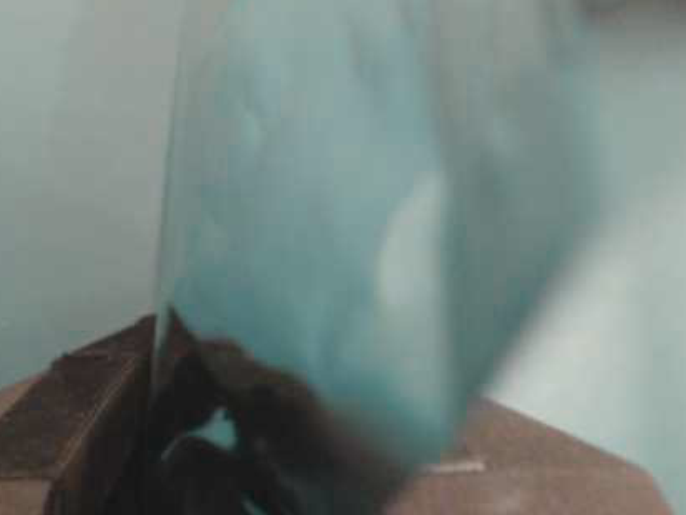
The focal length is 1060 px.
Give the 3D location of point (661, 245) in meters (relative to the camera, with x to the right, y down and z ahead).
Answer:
(0.064, -0.002, 0.219)

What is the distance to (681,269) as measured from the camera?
0.217 m

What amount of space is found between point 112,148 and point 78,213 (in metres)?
0.015

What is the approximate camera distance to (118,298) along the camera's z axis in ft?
0.652

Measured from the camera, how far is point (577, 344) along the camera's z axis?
0.209 metres

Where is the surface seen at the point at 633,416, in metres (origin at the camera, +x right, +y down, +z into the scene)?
(0.055, 0.030, 0.205)

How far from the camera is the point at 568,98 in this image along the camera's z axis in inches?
8.86

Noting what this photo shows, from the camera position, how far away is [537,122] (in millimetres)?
220

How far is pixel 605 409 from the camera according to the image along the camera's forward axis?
8.06 inches

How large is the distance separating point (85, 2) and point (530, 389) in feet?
0.386

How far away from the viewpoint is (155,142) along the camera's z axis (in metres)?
0.209

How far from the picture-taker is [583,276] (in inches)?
8.44

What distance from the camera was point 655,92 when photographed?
23.3 centimetres

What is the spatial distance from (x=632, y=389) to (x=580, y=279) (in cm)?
2.4

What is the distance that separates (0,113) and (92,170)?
0.021m

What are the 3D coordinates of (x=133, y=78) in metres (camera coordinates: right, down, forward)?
(-0.042, -0.036, 0.211)
